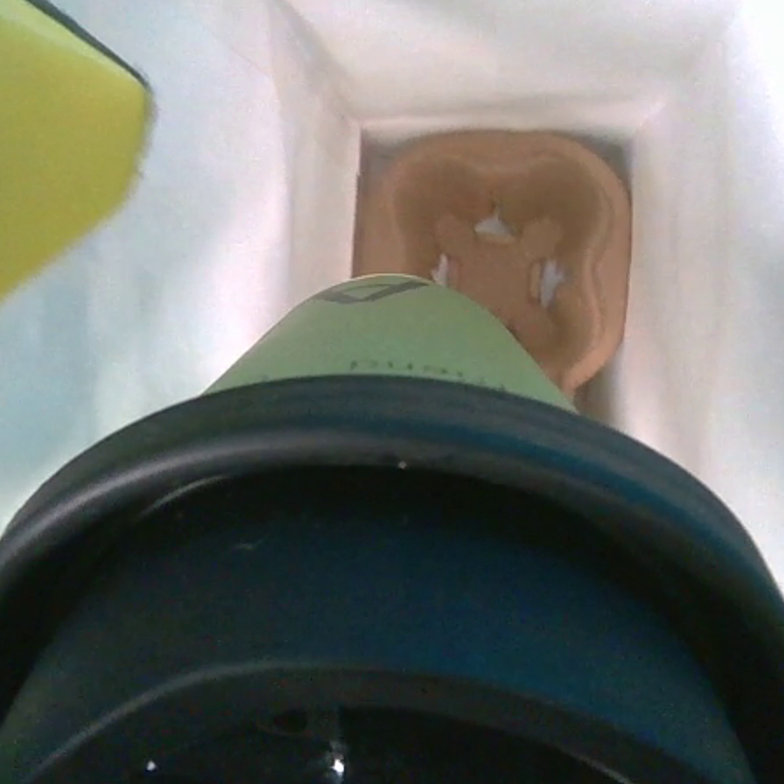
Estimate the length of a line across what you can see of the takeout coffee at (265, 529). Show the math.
Physical size ≈ 6.3 cm
Edges: (6, 529), (746, 529)
Apparent size = 746 - 6 = 740 px
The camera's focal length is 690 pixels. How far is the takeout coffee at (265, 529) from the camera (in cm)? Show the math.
Depth = focal length * physical size / apparent size = 690 * 6.3 / 740 = 5.9 cm
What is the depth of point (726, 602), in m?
0.055
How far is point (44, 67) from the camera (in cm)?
6.1
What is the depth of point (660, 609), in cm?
5.6
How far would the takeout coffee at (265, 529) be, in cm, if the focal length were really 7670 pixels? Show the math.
Depth = focal length * physical size / apparent size = 7670 * 6.3 / 740 = 65.3 cm
